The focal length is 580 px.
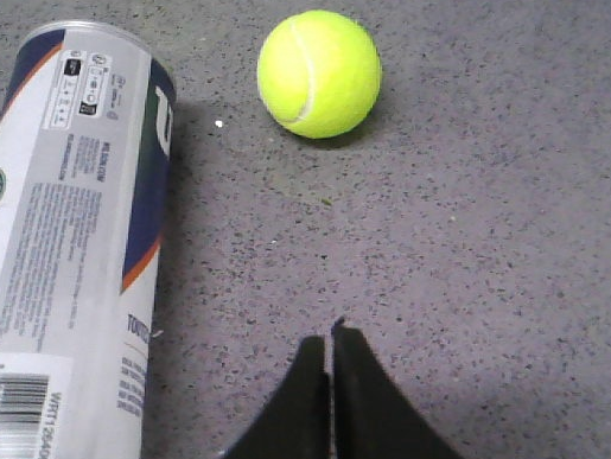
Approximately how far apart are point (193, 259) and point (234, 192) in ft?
0.145

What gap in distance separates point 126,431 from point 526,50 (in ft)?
1.098

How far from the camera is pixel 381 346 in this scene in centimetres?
27.2

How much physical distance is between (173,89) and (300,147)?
0.253 ft

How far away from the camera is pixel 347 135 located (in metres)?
0.338

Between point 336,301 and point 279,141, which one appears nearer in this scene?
point 336,301

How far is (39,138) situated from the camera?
232 mm

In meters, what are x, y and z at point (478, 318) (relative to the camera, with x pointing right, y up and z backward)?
(0.084, -0.043, -0.282)

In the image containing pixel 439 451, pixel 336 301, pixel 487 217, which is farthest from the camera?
pixel 487 217

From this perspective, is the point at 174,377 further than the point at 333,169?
No

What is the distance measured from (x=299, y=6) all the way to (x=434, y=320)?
23.8 centimetres

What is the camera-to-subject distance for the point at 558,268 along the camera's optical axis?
299 millimetres

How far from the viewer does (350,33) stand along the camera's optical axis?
29.6 cm

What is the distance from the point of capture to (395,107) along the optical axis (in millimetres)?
353

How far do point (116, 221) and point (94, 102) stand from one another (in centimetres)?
5.4

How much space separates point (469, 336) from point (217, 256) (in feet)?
0.420

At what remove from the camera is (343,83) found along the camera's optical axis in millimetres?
292

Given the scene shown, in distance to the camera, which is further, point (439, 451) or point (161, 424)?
point (161, 424)

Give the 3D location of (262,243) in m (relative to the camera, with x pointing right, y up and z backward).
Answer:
(-0.022, -0.007, -0.298)

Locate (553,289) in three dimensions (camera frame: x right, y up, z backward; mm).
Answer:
(125, -30, -293)

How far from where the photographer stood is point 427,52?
1.247 feet

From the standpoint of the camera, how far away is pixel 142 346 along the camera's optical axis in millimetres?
226

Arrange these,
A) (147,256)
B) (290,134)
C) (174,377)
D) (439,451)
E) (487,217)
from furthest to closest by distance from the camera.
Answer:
1. (290,134)
2. (487,217)
3. (174,377)
4. (147,256)
5. (439,451)
